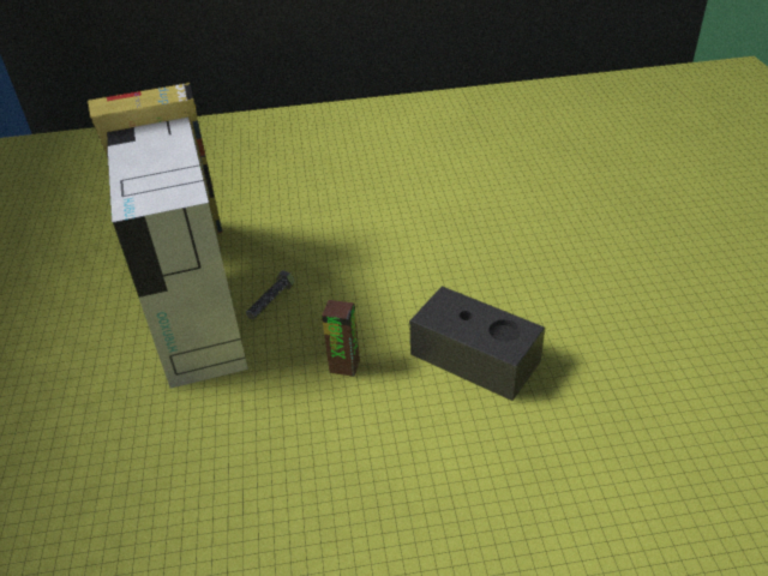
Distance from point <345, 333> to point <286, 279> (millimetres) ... 103
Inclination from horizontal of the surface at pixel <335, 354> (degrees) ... 90
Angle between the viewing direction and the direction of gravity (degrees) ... 49
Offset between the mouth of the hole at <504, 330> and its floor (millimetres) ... 5
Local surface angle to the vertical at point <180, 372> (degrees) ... 0
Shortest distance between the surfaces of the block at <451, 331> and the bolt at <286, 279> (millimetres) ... 107
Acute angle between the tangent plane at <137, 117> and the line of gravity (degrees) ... 22
